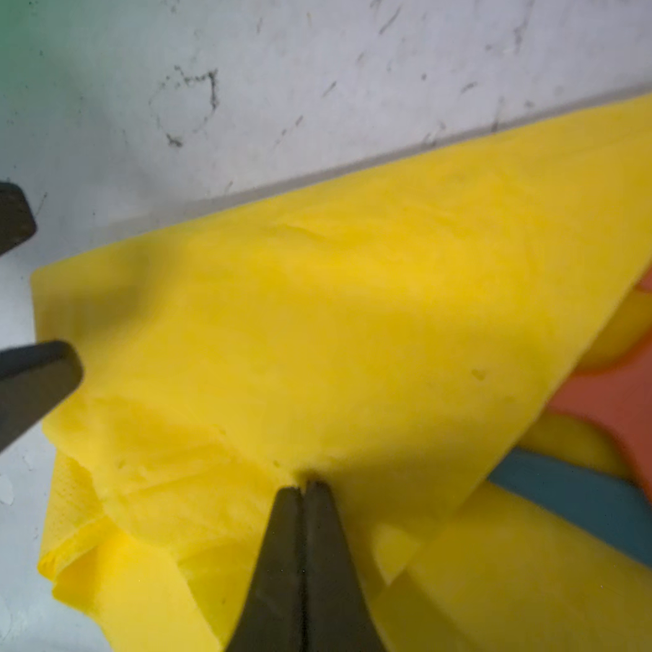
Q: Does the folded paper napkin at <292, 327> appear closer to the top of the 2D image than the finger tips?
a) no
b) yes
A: b
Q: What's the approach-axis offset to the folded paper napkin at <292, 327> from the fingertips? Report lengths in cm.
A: 1.5 centimetres
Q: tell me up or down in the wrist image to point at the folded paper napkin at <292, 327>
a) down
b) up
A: b
